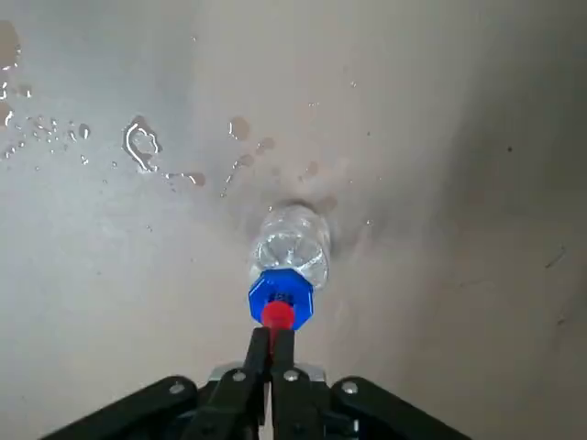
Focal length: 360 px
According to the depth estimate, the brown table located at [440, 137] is 26.2 cm from the camera.
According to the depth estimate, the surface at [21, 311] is 34.1 cm from the camera.
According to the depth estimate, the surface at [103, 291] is 32.6 cm from the camera.
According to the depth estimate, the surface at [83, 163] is 29.1 cm from the camera.
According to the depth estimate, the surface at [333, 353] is 32.5 cm from the camera.
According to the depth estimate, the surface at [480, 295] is 29.6 cm from the camera.
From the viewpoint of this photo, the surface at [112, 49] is 26.3 cm away.
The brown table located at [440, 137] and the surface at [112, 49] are 25.3 cm apart.
